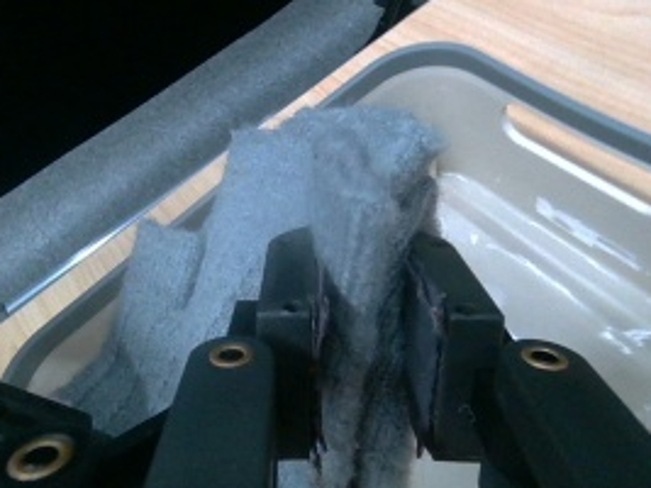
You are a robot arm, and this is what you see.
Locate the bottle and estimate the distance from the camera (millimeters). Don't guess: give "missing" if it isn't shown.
missing

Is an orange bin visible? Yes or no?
No

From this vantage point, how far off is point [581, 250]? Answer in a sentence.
The distance from the camera to point [581, 250] is 269 millimetres.

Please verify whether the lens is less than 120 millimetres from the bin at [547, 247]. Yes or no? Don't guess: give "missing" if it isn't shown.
No

